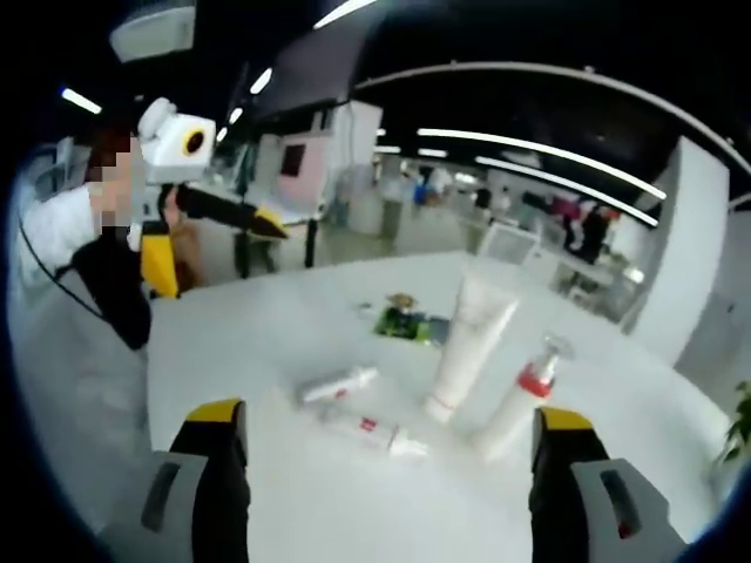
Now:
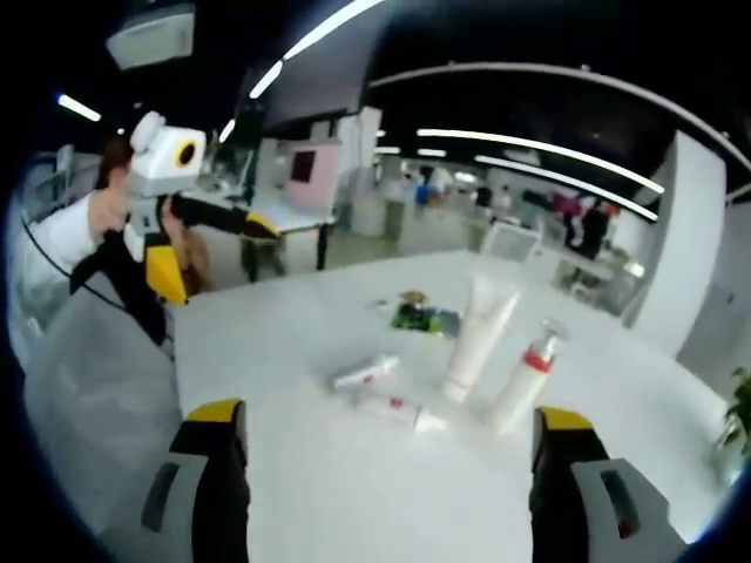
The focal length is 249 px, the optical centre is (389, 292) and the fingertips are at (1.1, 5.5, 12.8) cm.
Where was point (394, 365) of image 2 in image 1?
[373, 377]
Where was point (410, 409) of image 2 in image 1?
[384, 431]
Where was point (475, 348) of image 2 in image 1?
[466, 359]
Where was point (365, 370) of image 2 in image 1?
[339, 382]
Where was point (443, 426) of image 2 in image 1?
[423, 451]
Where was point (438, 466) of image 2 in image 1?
[413, 496]
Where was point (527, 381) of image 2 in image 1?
[523, 405]
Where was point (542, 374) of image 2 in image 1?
[540, 399]
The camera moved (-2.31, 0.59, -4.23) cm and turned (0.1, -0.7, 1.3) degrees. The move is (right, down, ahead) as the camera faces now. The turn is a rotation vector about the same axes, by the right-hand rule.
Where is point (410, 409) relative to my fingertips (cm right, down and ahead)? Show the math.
In image 1: (384, 431)
Lens distortion: too large to triangulate
Estimated depth ≈ 27.3 cm
Right of the camera ≈ 2.4 cm
Down from the camera ≈ 14.0 cm
Offset = (right, down, depth) − fingertips = (2.4, 14.0, 27.3) − (1.1, 5.5, 12.8) = (1.3, 8.5, 14.5) cm
Between the fingers? no
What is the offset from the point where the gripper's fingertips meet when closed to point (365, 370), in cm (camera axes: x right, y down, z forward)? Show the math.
In image 1: (339, 382)
Lens distortion: too large to triangulate
Estimated depth ≈ 33.1 cm
Right of the camera ≈ -3.3 cm
Down from the camera ≈ 10.7 cm
Offset = (right, down, depth) − fingertips = (-3.3, 10.7, 33.1) − (1.1, 5.5, 12.8) = (-4.4, 5.2, 20.3) cm
Between the fingers? no
